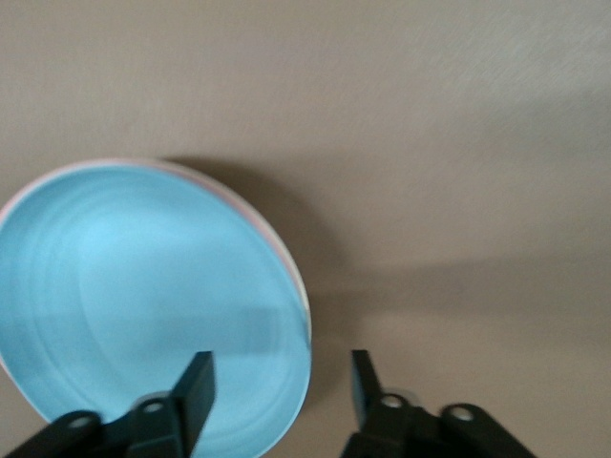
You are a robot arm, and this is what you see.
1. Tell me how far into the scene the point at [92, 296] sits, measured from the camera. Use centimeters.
Maybe 23.7cm.
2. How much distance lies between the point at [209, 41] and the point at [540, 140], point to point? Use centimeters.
About 18.2cm.
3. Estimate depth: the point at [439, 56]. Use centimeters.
Depth: 18.5cm.
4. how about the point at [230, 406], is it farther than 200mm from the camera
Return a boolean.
true
